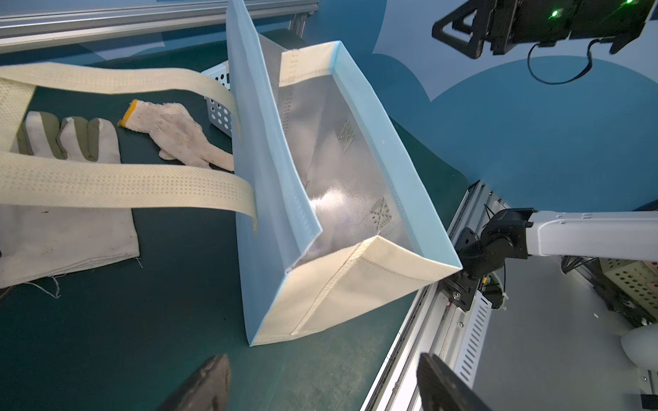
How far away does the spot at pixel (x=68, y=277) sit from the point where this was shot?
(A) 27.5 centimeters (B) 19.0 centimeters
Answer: (A)
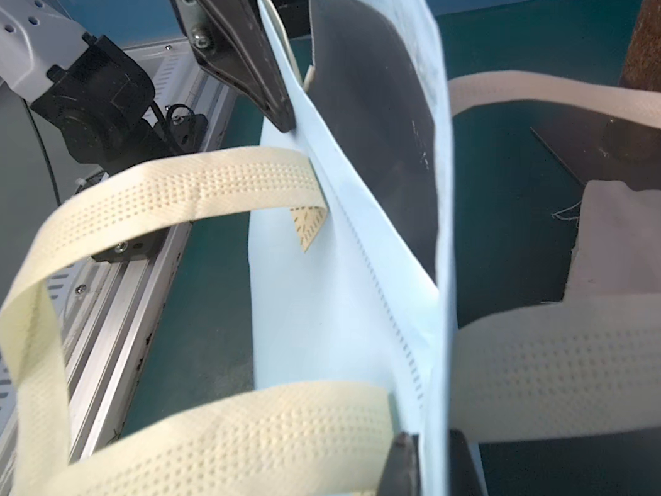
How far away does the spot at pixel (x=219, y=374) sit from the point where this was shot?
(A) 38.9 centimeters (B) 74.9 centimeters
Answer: (A)
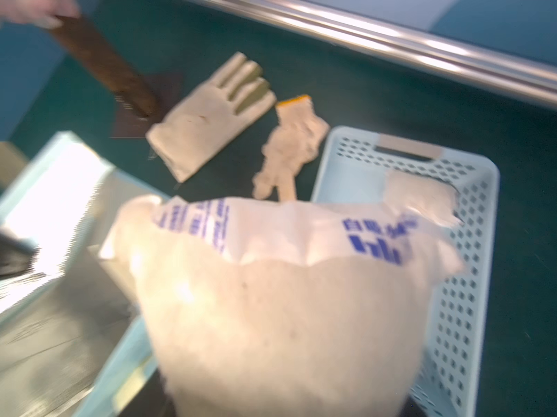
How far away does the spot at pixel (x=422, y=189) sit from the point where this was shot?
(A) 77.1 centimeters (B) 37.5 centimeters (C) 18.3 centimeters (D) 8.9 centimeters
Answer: (B)
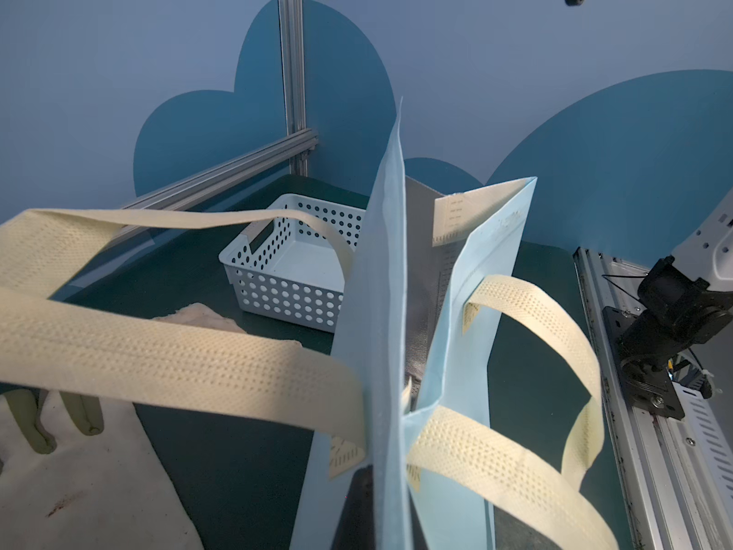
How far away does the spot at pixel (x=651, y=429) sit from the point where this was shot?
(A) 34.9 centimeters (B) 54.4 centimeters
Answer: (A)
